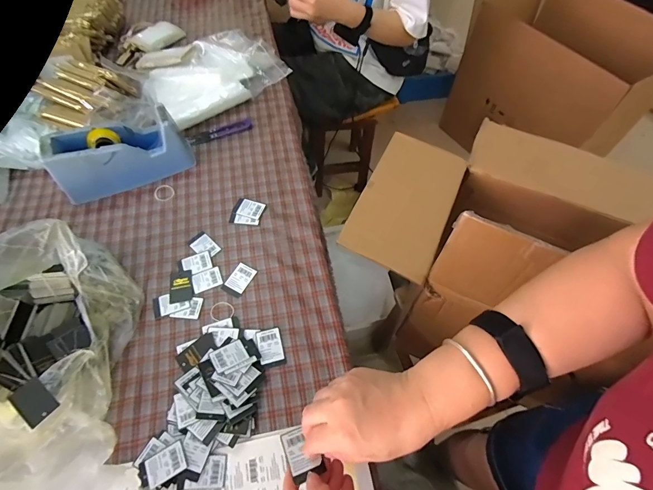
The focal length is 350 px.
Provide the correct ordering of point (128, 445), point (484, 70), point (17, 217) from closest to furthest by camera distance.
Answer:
point (128, 445) < point (17, 217) < point (484, 70)

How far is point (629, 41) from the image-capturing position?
1357mm

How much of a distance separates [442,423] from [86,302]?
424 millimetres

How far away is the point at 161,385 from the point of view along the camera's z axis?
43.9cm

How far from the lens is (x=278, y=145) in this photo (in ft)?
2.127

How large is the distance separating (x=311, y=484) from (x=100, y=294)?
13.57 inches

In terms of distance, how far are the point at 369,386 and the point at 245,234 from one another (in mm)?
332

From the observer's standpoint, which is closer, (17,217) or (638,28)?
(17,217)

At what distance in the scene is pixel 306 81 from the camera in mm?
1024

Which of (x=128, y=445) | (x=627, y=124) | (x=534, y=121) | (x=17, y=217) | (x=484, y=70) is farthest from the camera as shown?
(x=484, y=70)

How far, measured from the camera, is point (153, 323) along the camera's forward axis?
1.573 ft

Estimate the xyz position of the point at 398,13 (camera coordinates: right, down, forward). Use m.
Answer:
(0.180, -0.580, 0.882)

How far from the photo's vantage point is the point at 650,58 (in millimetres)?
1364

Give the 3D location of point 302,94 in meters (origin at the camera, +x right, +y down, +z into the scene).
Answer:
(-0.072, -0.456, 1.062)

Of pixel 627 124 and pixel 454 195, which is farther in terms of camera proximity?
pixel 627 124

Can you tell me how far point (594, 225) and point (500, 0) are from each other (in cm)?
136.9

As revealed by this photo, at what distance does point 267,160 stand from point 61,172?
31.2cm

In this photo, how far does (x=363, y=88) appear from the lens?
3.559ft

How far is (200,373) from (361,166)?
45.85 inches

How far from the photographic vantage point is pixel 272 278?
1.666 ft

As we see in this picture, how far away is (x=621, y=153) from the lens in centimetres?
186.7

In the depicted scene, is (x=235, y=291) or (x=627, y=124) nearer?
(x=235, y=291)

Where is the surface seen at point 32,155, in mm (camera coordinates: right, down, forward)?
(-503, -152, 600)
